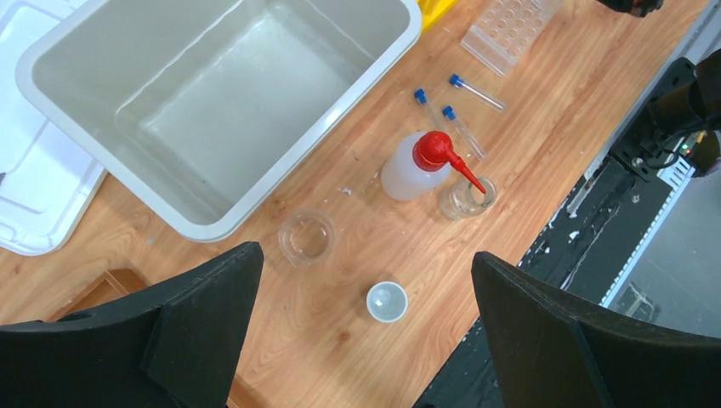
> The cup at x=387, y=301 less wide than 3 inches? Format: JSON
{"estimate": true}
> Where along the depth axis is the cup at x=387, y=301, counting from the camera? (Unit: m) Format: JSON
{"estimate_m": 0.415}
